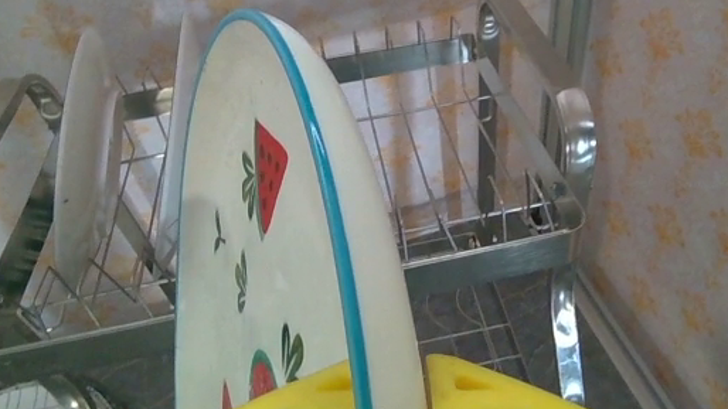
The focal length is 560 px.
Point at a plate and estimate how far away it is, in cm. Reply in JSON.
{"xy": [87, 179], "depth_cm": 31.3}
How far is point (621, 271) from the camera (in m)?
0.69
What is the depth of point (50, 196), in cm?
41.3
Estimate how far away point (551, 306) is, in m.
0.43
